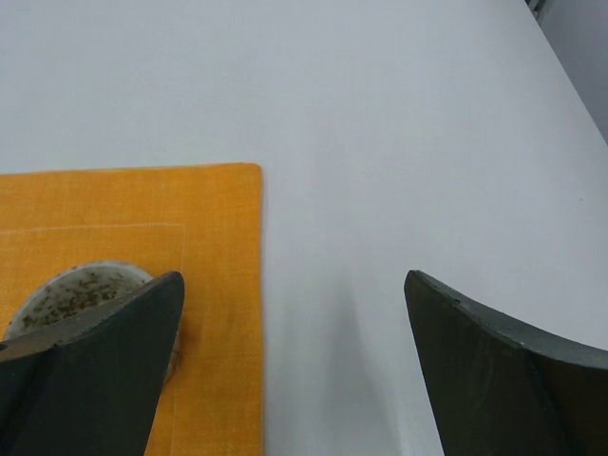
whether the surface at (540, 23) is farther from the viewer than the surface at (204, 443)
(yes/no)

yes

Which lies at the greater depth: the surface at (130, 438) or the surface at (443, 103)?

the surface at (443, 103)

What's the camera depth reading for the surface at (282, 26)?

0.360 m

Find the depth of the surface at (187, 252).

0.230 m

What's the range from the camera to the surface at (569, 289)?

0.231 m

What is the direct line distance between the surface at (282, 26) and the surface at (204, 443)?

0.354 m

